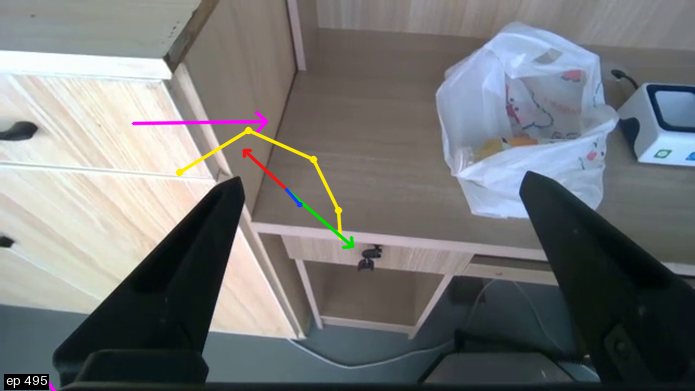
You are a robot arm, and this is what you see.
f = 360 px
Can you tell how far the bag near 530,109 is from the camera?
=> About 0.591 m.
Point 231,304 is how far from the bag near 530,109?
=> About 0.676 m.
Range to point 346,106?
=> About 0.603 m.
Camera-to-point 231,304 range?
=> About 0.768 m.
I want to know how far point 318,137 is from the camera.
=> About 0.564 m.
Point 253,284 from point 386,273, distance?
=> About 0.499 m.
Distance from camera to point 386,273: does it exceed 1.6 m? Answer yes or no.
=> No.
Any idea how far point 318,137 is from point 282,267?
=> About 0.254 m.
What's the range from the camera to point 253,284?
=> About 0.644 m.
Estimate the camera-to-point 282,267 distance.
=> About 0.669 m.
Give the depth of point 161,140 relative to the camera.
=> About 0.339 m.
